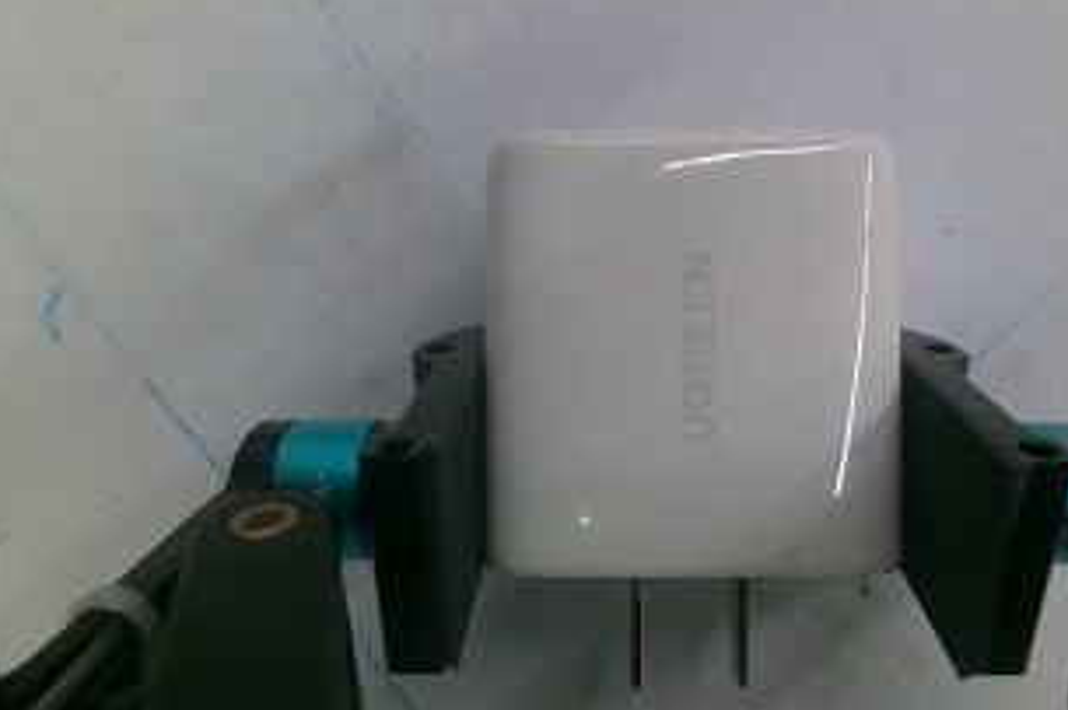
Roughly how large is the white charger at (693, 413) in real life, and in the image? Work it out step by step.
True size: about 4.4 cm
Endpoints: (693, 134), (693, 575)
Size in pixels = 575 - 134 = 441 px
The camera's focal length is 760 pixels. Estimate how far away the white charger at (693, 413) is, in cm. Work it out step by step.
Depth = focal length * true size / size in pixels = 760 * 4.4 / 441 = 7.6 cm
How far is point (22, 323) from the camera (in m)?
0.11
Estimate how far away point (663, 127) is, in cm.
11.0
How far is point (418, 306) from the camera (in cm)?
10.9
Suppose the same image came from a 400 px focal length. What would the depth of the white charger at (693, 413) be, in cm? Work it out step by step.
Depth = focal length * true size / size in pixels = 400 * 4.4 / 441 = 4.0 cm
